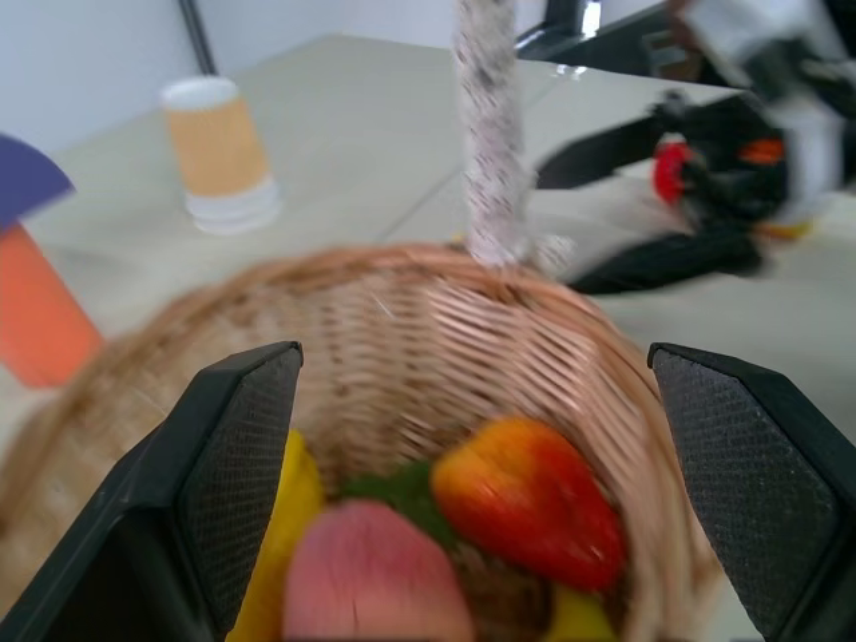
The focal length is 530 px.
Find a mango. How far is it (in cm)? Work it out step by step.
Location: (535, 502)
Opposite edges: (471, 437), (603, 592)
Apparent span = sqrt((603 - 471)^2 + (592 - 437)^2) = 204 px
True span: about 6.7 cm
Depth = focal length * true span / apparent span = 530 * 6.7 / 204 = 17.4 cm
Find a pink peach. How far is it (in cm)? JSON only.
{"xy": [376, 577], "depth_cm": 15.1}
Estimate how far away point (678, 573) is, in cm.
10.6
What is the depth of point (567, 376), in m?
0.188
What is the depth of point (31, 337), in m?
0.288
